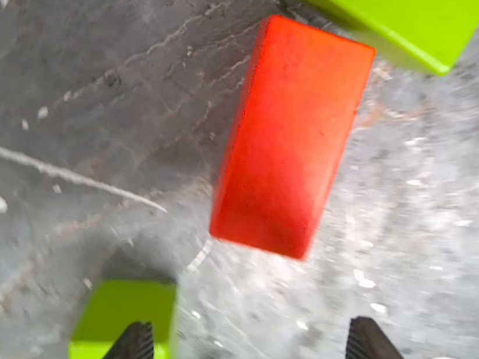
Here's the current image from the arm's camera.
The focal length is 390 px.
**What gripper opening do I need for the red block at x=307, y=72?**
2.9 cm

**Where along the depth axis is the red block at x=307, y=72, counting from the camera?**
9.9 cm

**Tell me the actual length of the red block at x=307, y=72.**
5.7 cm

